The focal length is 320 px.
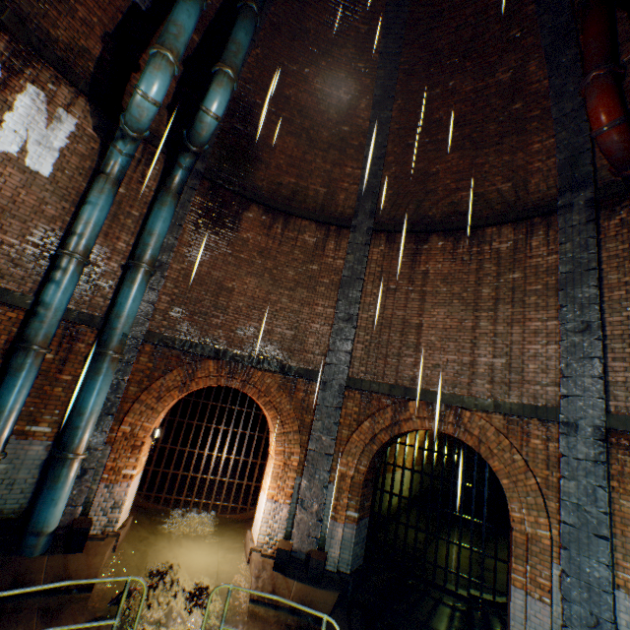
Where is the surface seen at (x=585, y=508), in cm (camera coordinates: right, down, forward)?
(478, 343, 558)

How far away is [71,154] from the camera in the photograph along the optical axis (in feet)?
23.2

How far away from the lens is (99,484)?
703cm

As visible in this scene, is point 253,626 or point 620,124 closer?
point 620,124

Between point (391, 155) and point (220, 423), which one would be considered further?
point (220, 423)

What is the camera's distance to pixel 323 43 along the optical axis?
9938 millimetres

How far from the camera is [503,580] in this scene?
9.84 metres

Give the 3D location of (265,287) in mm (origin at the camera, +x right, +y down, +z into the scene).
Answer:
(-1500, -817, 9508)

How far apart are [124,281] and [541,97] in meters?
11.7

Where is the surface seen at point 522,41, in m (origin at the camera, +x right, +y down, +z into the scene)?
(5.57, -7.34, 8.47)

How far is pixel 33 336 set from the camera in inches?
241

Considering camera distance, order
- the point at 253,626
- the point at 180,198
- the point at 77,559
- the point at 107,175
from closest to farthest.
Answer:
the point at 253,626, the point at 77,559, the point at 107,175, the point at 180,198

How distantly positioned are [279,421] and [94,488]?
4.38m

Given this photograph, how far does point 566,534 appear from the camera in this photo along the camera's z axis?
5.66 meters

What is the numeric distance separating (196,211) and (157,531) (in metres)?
8.92

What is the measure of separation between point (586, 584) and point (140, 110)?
467 inches

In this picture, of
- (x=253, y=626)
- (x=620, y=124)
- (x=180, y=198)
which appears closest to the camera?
(x=620, y=124)

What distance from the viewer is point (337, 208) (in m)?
10.5

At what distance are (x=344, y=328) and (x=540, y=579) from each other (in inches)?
255

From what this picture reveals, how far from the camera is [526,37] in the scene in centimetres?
840

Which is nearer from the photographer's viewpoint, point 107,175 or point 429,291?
point 107,175

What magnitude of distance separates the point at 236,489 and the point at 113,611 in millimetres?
8116

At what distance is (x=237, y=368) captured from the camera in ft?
28.5
